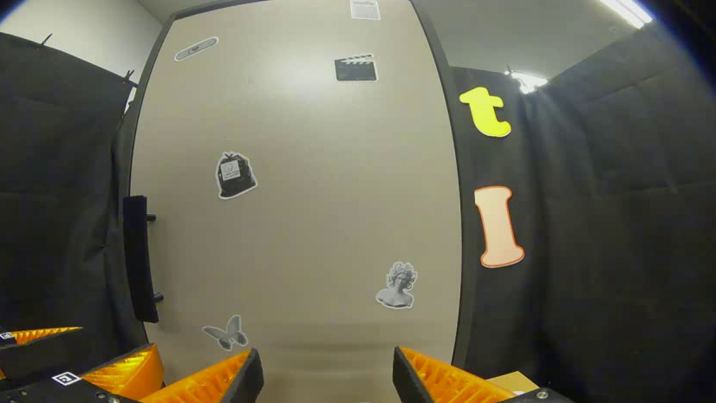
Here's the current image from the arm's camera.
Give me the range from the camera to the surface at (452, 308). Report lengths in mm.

249 mm

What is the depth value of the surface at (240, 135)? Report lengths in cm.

25.8 cm

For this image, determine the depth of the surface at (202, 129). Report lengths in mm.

256 mm

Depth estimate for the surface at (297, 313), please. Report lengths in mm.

243 mm

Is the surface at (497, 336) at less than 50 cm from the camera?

no

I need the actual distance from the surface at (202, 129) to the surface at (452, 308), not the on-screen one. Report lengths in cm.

33.7 cm

